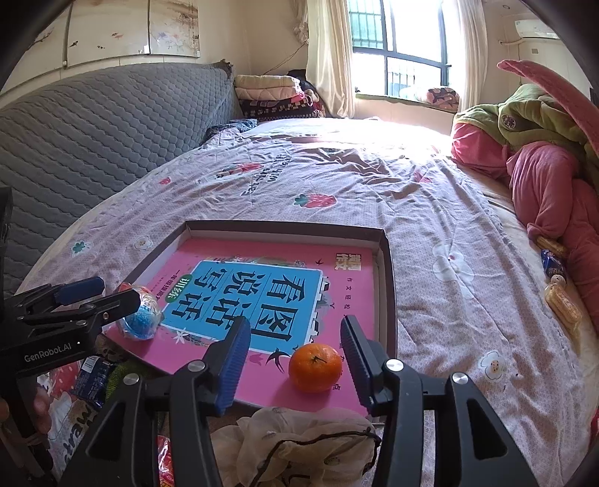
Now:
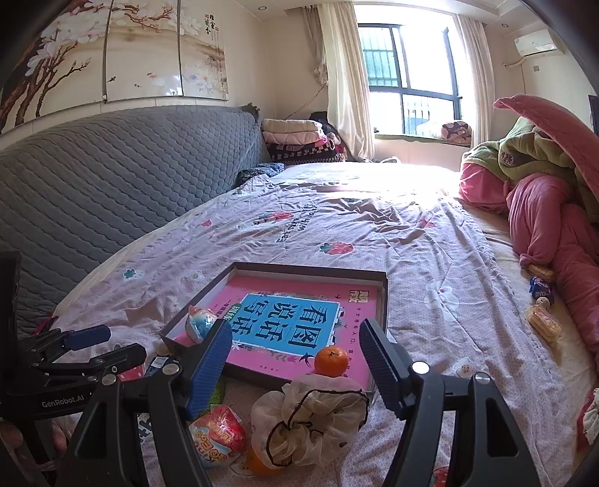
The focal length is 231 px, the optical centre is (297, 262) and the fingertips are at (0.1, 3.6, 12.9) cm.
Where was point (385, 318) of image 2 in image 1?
[390, 291]
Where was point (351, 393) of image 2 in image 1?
[352, 435]
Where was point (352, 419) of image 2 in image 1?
[353, 470]
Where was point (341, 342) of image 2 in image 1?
[327, 331]
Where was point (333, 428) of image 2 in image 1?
[323, 485]
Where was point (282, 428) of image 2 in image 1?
[250, 485]
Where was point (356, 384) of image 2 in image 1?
[358, 417]
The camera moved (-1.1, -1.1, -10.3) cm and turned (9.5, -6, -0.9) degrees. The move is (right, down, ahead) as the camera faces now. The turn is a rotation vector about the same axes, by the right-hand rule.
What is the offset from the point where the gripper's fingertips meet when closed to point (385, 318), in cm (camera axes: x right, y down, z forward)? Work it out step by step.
In image 1: (390, 291)
Lens distortion: small
Without the rotation = (390, 291) rotated by (-9.5, 6, 0.9) degrees = (423, 336)
Parallax in x = 423 - 385 = 38 px
Pixels from centre = 423 - 297 = 126 px
Depth = (focal length * move right - pixels from centre * move ahead) / parallax = (231 * (-1.1) - 126 * (-10.3)) / 38 = (-254.1 - (-1297.8)) / 38 = 1043.7 / 38 = 27.5 cm
Right of the camera: about 11.4 cm
Down from the camera: about 7.3 cm
Offset = (right, down, depth) - fingertips = (11.4, 7.3, 27.5) - (0.1, 3.6, 12.9) = (11.3, 3.7, 14.6) cm
Between the fingers? no
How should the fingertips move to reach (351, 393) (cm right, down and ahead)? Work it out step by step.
In image 1: (352, 435)
Lens distortion: too large to triangulate
Estimated depth: about 17.6 cm
Right of the camera: about 4.8 cm
Down from the camera: about 11.6 cm
Offset = (right, down, depth) - fingertips = (4.8, 11.6, 17.6) - (0.1, 3.6, 12.9) = (4.7, 8.0, 4.7) cm
Between the fingers? no
